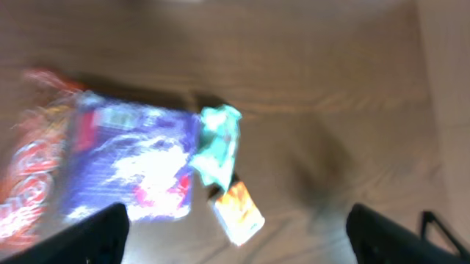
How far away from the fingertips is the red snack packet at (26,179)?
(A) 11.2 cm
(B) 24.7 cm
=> (B) 24.7 cm
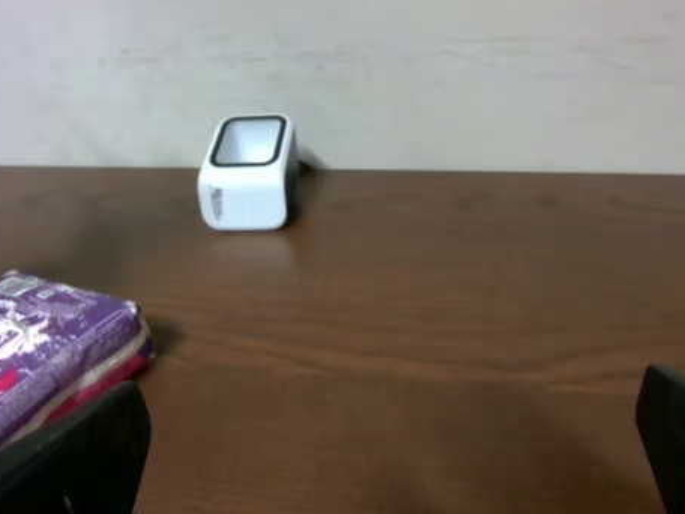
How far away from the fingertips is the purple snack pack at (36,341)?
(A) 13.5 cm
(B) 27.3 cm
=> (B) 27.3 cm
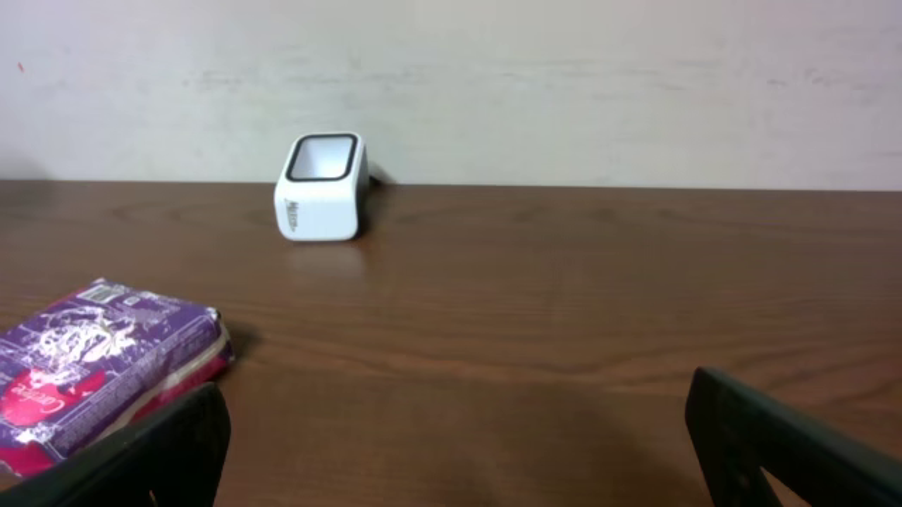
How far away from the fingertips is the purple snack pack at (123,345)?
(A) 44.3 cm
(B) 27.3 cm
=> (B) 27.3 cm
